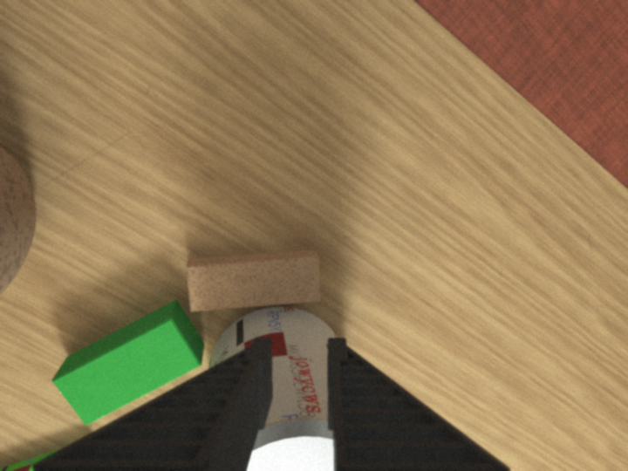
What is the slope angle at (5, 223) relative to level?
89 deg.

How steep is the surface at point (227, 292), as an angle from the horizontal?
0 deg.

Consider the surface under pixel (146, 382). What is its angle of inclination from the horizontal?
0 deg.

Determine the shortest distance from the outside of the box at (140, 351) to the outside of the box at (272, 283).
0.2 inches.

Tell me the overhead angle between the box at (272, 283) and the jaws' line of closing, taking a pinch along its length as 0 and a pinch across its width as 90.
1 deg.

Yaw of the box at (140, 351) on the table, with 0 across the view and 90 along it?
26 deg.

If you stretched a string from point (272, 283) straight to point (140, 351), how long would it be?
2.8 inches.

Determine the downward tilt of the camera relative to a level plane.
73 deg.

